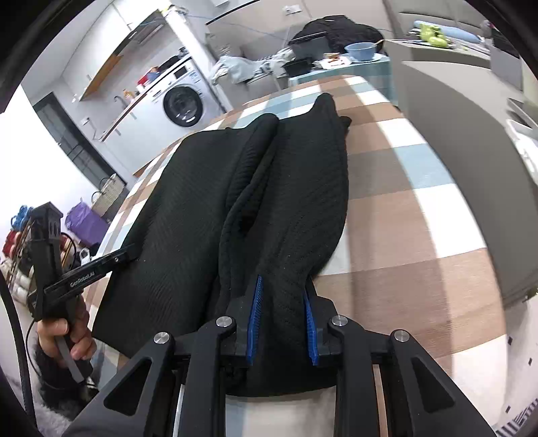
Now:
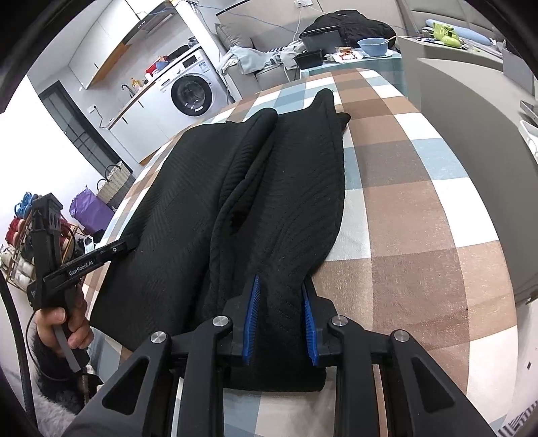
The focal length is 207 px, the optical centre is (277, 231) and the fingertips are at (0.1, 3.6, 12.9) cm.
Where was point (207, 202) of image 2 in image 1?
[213, 208]
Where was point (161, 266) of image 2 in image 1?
[167, 273]
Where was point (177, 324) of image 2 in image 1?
[187, 329]
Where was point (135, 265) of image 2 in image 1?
[137, 274]
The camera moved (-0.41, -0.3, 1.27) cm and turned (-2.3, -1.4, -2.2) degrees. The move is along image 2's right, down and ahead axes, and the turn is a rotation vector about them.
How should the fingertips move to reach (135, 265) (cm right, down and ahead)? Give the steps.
Match in image 1: (137, 274)
Lens distortion: too large to triangulate
Estimated depth ≈ 21.1 cm
Right of the camera ≈ -17.8 cm
Down from the camera ≈ 4.3 cm
From the fingertips = (right, down, depth) - fingertips = (-17.8, 4.3, 21.1) - (0.1, 3.6, 12.9) = (-17.9, 0.7, 8.2) cm
Is that point where the fingertips would close? no
